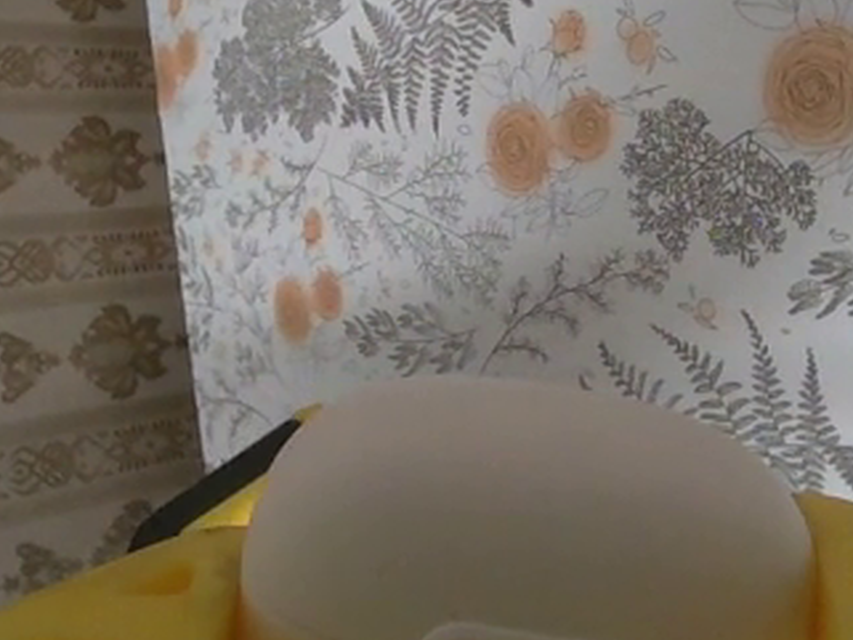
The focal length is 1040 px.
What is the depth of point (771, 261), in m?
0.36
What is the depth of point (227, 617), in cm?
7.5
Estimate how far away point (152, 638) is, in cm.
7.0
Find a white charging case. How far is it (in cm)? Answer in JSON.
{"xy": [524, 598], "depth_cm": 7.1}
